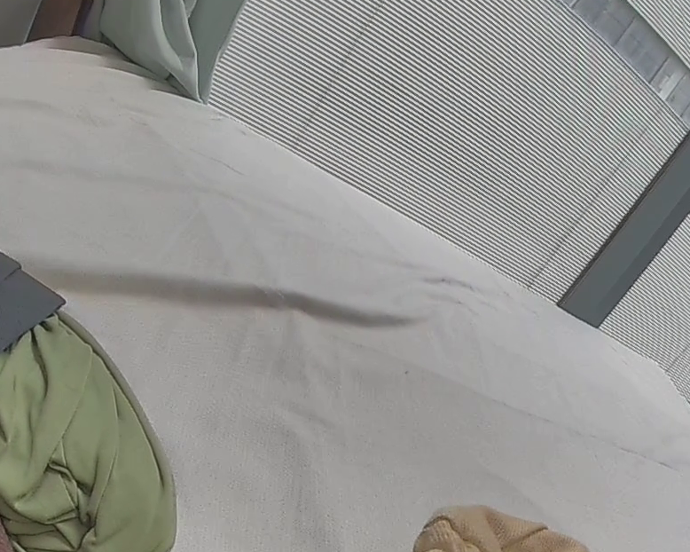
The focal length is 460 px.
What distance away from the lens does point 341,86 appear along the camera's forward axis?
1125mm

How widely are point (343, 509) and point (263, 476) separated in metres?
0.059

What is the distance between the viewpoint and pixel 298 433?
1.112 ft

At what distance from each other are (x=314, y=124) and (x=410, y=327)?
0.737m

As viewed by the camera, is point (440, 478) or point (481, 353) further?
point (481, 353)

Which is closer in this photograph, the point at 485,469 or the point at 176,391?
the point at 176,391

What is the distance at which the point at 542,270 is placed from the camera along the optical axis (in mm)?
1378

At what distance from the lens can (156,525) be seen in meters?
0.216

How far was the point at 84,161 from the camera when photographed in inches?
20.50

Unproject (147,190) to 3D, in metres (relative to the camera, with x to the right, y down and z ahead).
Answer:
(-0.232, -0.100, 0.540)

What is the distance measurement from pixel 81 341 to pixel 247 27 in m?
0.990

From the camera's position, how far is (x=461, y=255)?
44.90 inches

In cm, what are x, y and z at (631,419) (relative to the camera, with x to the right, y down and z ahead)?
(53.8, 27.2, 73.5)

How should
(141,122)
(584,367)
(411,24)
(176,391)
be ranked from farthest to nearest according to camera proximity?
(411,24) > (584,367) > (141,122) > (176,391)

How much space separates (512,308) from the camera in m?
0.956

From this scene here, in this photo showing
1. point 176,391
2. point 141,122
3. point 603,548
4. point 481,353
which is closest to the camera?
point 176,391

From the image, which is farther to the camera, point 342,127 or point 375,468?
point 342,127

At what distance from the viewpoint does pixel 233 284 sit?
18.16 inches

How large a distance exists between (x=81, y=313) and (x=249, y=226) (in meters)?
0.296

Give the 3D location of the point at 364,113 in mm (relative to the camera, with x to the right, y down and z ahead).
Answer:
(36, -410, 1154)

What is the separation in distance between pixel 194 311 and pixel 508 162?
106.5cm

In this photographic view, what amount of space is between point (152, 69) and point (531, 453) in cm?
101.8

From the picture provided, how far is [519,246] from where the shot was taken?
1.335 meters
